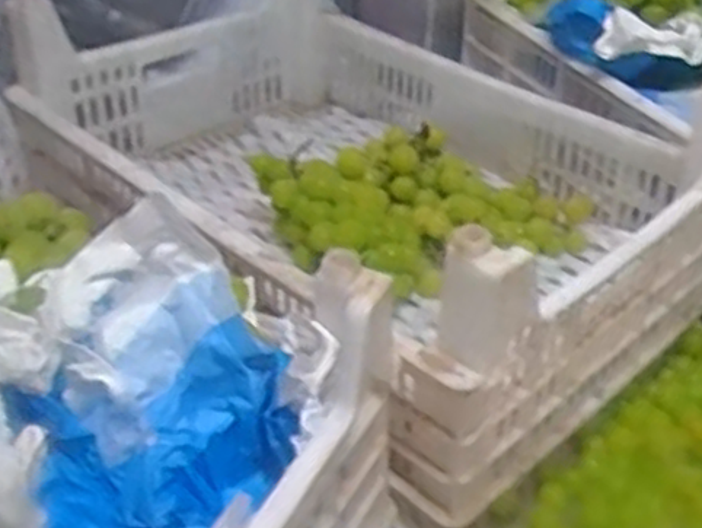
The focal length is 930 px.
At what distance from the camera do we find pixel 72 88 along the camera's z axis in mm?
953

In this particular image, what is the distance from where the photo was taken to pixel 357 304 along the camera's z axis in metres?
0.521

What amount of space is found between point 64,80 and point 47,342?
51.1 centimetres

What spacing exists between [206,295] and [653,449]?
42.6cm

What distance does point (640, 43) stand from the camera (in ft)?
2.949

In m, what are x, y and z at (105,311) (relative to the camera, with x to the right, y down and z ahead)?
(-0.148, 0.029, 0.588)

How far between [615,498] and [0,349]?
51.0 cm

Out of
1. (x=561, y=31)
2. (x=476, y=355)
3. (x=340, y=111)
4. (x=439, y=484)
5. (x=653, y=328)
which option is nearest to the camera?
(x=476, y=355)

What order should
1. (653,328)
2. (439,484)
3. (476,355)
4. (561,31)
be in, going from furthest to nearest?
(561,31) → (653,328) → (439,484) → (476,355)

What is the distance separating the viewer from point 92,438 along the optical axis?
53.1cm

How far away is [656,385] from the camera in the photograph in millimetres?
862

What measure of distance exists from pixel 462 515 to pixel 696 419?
0.261m

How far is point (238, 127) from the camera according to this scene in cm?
113.2

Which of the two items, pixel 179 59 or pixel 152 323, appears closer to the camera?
pixel 152 323

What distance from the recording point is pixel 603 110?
0.981m

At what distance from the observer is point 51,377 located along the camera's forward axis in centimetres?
50.5

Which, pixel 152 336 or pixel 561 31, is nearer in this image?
pixel 152 336

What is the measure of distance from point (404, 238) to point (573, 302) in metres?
0.201

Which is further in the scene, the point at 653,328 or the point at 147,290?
the point at 653,328

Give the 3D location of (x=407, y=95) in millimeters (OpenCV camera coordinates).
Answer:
(64, -188, 1047)

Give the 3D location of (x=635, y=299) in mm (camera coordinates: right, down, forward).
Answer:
(233, 29, 743)

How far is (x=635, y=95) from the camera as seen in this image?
925mm

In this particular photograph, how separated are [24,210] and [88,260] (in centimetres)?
12.4
